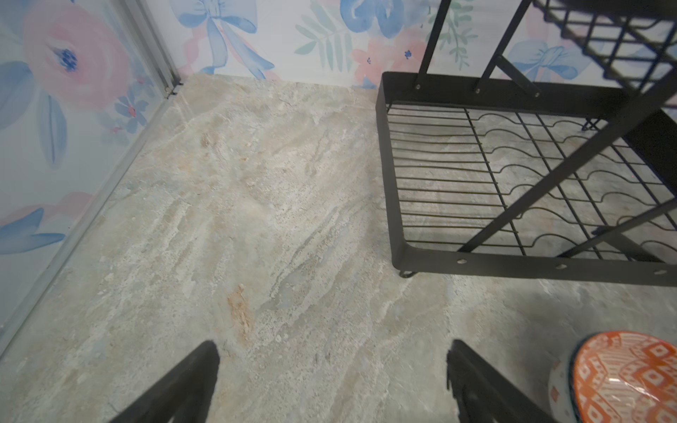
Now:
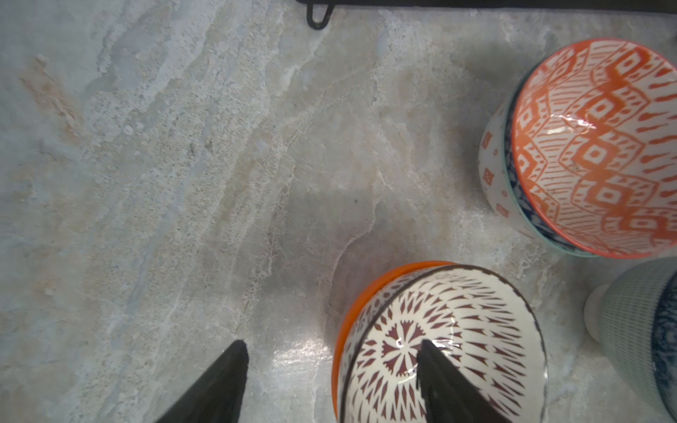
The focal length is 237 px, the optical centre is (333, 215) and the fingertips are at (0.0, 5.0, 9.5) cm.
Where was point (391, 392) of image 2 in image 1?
out of view
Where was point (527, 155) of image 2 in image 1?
[597, 407]
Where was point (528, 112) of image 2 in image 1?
[585, 367]
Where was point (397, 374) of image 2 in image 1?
out of view
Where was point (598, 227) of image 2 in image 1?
out of view
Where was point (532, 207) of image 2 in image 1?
out of view
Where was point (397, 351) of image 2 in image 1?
out of view
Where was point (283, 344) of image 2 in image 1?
out of view
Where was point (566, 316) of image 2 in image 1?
out of view
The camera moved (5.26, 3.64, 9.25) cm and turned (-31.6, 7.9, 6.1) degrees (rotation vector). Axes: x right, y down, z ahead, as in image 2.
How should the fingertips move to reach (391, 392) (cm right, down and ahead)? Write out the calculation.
Same point in image 1: out of view, so can't triangulate
Depth by eye ≈ 16.5 cm
Right of the camera ≈ 4.0 cm
Down from the camera ≈ 11.6 cm
Offset = (right, down, depth) − fingertips = (4.0, 11.6, 16.5) − (0.0, 5.0, 9.5) = (4.0, 6.6, 7.0) cm
Would closing now pinch that exact spot? no
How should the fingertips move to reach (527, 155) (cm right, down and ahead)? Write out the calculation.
Same point in image 1: (597, 407)
Lens distortion: small, but non-square pixels can throw off triangulation
Depth by eye ≈ 17.5 cm
Right of the camera ≈ 14.3 cm
Down from the camera ≈ -4.2 cm
Offset = (right, down, depth) − fingertips = (14.3, -4.2, 17.5) − (0.0, 5.0, 9.5) = (14.3, -9.2, 8.0) cm
Would closing now pinch that exact spot? no
